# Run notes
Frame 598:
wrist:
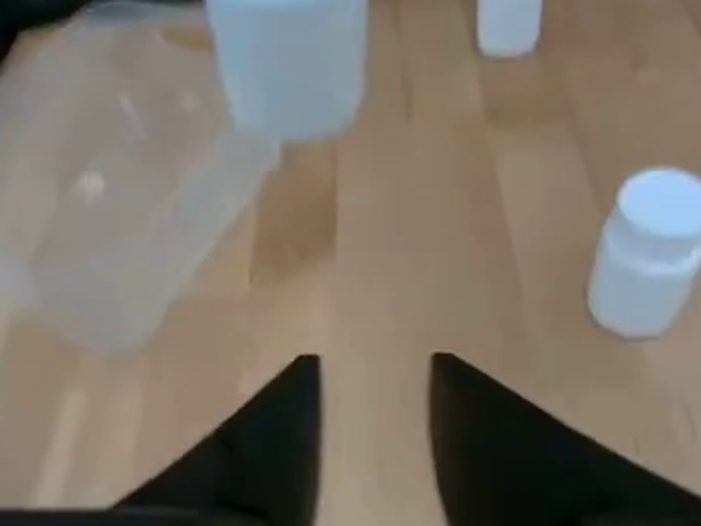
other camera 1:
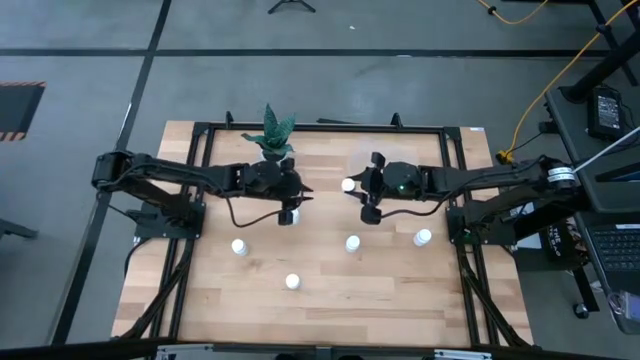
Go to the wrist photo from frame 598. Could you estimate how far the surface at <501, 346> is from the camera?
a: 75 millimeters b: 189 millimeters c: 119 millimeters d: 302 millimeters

d

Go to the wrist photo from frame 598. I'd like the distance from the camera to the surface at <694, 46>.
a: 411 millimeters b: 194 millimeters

a

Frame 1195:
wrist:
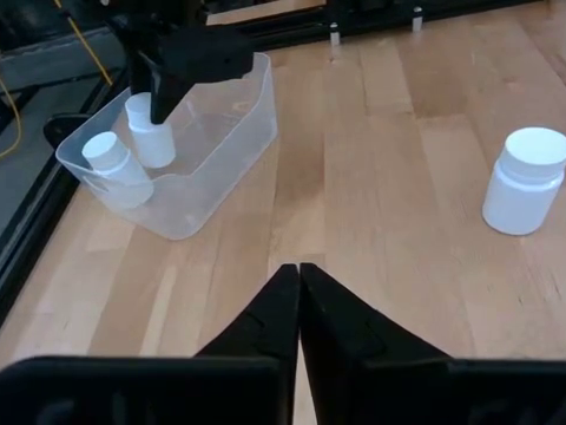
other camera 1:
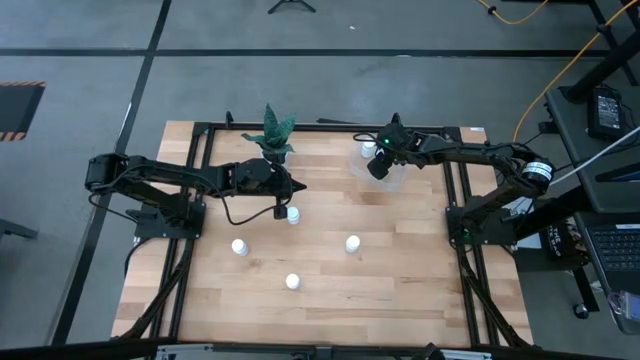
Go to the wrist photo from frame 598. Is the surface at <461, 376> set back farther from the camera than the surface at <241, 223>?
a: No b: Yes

a

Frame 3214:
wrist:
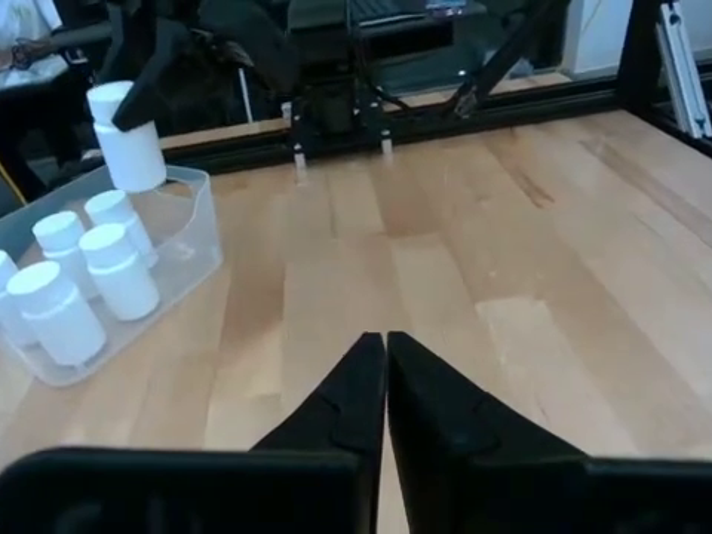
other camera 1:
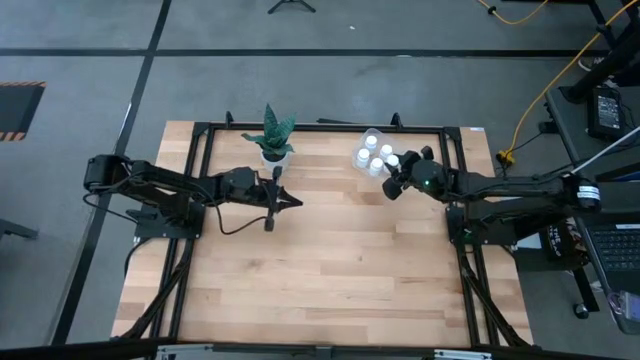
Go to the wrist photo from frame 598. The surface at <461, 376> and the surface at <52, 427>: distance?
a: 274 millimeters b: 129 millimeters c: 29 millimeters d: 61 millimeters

a

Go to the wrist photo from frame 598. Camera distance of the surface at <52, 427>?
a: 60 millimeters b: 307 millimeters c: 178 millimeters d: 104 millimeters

b

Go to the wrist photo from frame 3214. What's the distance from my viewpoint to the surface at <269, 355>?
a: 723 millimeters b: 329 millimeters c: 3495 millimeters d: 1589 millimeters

b

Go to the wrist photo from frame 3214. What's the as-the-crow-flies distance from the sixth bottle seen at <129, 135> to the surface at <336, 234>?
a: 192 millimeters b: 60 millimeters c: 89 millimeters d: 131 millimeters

a

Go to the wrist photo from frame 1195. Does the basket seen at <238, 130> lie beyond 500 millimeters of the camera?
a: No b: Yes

a

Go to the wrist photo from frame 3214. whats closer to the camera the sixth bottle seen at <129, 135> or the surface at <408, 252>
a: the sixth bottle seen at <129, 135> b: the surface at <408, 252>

a

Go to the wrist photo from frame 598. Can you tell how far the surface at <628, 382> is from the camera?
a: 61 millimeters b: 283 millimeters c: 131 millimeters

b

